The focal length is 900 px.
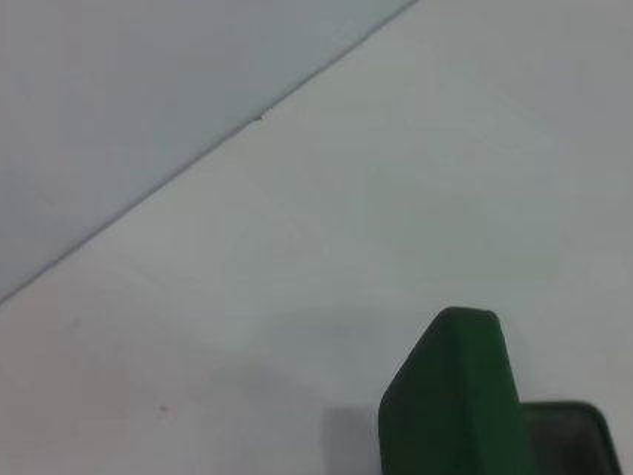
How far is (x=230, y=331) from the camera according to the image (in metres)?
0.345

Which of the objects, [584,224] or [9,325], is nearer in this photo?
[9,325]

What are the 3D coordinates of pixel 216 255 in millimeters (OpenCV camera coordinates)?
(-40, 7, 368)

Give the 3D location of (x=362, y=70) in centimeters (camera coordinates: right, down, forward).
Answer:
(2.3, -8.2, 44.6)

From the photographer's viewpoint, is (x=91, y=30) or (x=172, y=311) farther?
(x=172, y=311)

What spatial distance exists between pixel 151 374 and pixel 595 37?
296 millimetres

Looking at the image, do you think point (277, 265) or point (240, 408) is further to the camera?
point (277, 265)

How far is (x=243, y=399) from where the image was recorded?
1.069 feet

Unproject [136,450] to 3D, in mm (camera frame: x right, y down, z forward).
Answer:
(-61, 72, 312)

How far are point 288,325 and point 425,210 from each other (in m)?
0.084

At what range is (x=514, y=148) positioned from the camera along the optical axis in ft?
1.370

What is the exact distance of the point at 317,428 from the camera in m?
0.320

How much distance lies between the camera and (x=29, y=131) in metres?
0.308

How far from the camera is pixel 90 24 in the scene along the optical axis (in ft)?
0.997

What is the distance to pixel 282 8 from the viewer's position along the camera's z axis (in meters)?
0.388

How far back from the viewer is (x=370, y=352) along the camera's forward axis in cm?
34.1

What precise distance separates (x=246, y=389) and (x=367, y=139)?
0.141 m

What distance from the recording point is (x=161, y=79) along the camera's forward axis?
1.144 ft

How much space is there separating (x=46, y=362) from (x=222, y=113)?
0.130 metres

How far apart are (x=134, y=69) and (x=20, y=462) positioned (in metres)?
0.142

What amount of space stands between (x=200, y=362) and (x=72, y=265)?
0.068m
